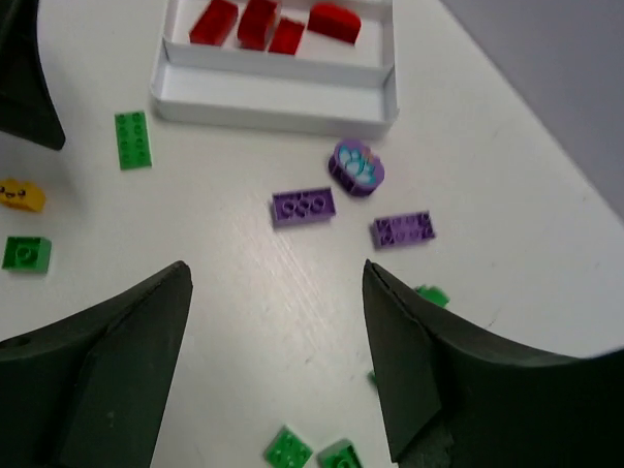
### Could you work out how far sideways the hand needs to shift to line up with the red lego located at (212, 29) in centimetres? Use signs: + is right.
-9

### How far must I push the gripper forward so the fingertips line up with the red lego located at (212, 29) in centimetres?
38

